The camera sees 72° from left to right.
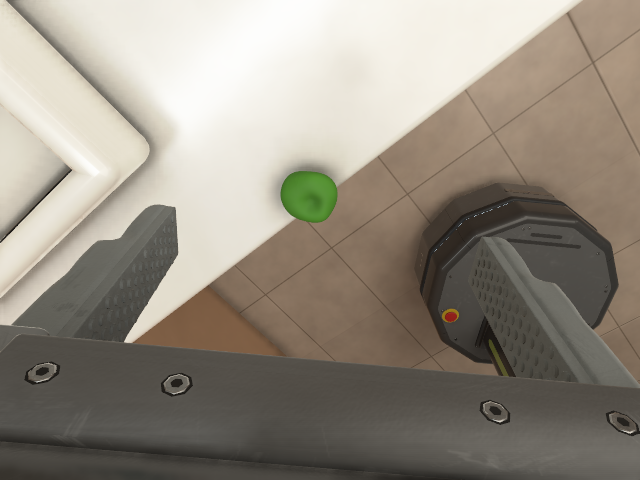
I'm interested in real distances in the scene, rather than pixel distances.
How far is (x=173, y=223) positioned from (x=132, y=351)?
0.291 ft

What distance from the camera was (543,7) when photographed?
357 millimetres

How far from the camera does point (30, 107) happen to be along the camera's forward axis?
1.035 ft

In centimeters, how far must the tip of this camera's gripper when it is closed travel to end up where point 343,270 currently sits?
134.2

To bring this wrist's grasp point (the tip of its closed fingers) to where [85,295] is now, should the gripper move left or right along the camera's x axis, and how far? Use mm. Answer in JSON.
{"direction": "left", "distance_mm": 59}

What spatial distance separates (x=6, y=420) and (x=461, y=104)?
132.2cm

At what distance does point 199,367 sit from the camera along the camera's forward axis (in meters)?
0.07

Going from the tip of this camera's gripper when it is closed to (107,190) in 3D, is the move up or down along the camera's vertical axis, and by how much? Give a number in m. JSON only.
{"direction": "up", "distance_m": 0.042}

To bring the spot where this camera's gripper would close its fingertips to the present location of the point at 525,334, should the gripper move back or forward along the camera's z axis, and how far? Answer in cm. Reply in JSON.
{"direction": "back", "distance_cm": 4.2}

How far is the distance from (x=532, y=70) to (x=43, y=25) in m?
1.19

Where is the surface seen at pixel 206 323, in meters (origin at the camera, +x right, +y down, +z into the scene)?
(-0.364, 0.268, 1.410)

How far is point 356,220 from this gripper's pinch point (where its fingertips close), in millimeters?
1255

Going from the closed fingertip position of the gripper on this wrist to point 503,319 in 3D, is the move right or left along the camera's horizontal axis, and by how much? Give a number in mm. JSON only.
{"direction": "right", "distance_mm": 54}

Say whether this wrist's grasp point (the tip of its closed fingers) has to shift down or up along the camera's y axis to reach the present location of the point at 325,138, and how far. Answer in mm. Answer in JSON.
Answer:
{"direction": "up", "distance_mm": 96}

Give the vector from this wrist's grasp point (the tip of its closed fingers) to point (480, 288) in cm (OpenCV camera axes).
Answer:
(5.4, 1.5, -0.7)

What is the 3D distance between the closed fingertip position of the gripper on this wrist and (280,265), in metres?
1.34

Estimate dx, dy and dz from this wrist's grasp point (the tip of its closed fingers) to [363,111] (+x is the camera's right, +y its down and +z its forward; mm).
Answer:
(37, -118, 234)

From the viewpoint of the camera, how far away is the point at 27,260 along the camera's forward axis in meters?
0.38

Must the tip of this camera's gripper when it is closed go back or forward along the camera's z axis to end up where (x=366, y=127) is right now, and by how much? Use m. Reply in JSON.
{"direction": "forward", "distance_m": 0.241}

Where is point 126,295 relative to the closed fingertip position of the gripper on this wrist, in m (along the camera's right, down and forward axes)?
(-0.055, 0.013, -0.044)
